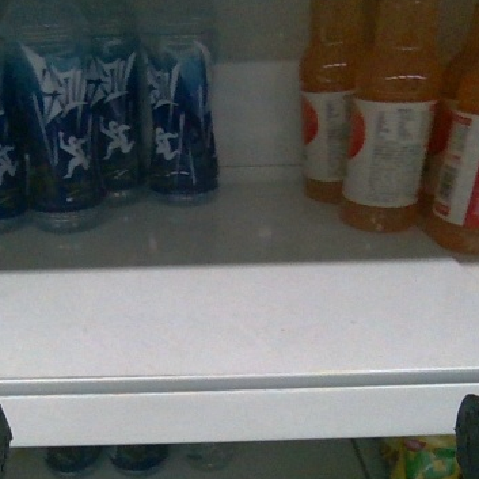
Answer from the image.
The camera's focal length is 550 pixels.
1. What is the current distance between the fingertips and the bottle at (402, 72)?
a) 390 mm
b) 611 mm
a)
